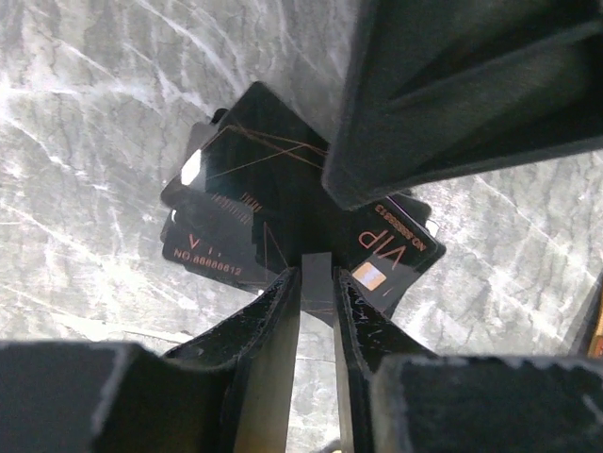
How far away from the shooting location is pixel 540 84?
8.5 centimetres

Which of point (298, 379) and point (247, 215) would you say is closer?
point (247, 215)

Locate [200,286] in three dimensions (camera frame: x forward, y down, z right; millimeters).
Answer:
(161, 23, -39)

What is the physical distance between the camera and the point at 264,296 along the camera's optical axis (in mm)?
113

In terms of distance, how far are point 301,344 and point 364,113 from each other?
10.4 centimetres

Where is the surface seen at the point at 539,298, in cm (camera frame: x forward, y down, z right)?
(16.6, 3.1, 10.2)

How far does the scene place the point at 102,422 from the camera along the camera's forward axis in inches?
1.24

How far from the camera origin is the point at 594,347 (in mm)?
167

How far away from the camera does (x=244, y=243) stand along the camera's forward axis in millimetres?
152

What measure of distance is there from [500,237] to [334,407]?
104 millimetres

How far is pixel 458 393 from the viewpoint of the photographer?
31mm

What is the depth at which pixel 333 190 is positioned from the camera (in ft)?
0.402

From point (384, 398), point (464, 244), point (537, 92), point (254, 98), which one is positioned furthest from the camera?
point (464, 244)

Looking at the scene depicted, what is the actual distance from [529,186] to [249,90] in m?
0.110

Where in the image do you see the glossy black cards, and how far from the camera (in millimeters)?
[246, 189], 145 millimeters

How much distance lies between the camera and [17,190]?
0.148m

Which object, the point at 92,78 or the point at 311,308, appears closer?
the point at 92,78
